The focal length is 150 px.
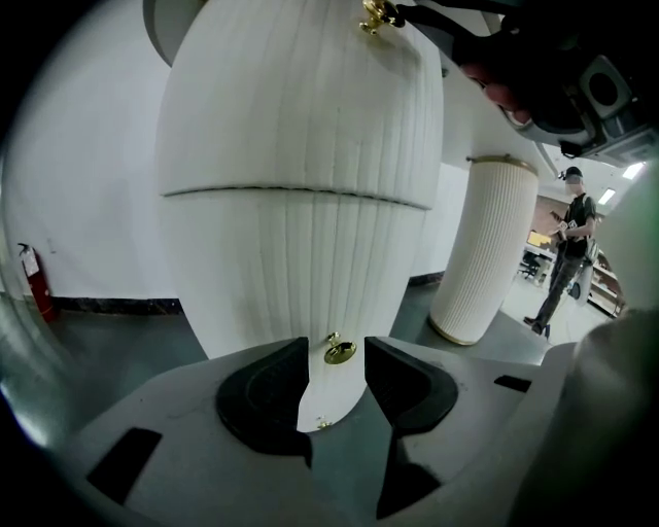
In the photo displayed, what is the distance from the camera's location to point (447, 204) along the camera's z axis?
31.66 inches

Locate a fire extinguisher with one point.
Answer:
(36, 289)

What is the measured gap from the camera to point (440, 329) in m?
0.585

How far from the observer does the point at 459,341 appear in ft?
1.686

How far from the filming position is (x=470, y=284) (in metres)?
0.480

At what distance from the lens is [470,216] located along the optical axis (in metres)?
0.472

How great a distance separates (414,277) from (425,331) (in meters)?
0.437

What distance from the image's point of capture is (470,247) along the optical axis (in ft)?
1.588

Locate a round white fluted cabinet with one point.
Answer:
(299, 125)

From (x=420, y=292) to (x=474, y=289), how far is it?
18.19 inches

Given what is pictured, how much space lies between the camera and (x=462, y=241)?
1.702 ft

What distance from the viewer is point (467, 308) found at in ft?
1.582

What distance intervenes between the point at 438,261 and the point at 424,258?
0.572 ft

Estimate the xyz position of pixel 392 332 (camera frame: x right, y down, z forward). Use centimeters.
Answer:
(26.6, 30.8, 62.3)

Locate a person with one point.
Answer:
(568, 247)

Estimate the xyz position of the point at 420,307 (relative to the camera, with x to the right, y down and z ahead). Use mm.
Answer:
(493, 247, 782)
